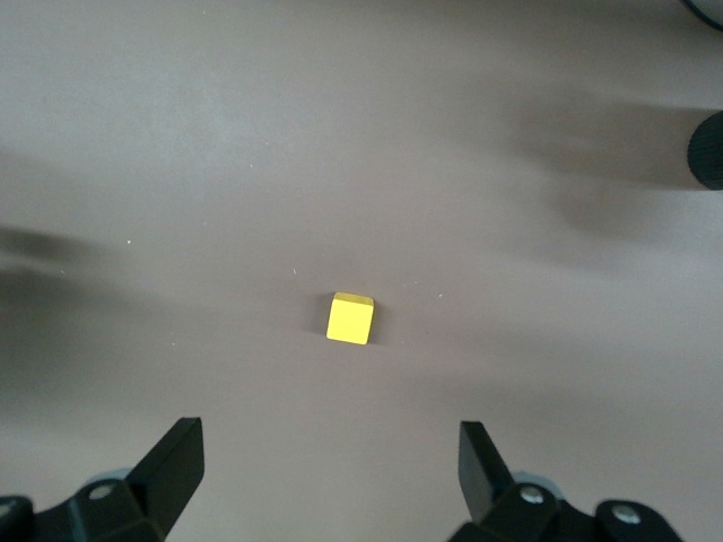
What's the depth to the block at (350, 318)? The distance between the lens and the block at (350, 318) is 52.7 cm.
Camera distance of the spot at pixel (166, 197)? Along the camera's viewing axis, the spot at pixel (166, 197) is 56.2 cm out.
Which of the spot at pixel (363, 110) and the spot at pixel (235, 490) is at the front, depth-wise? Comparing the spot at pixel (363, 110) and the spot at pixel (235, 490), the smaller distance from the camera belongs to the spot at pixel (363, 110).
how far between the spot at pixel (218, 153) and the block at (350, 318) From the spot at pixel (218, 153) to the block at (350, 318) it is 26.8 cm.
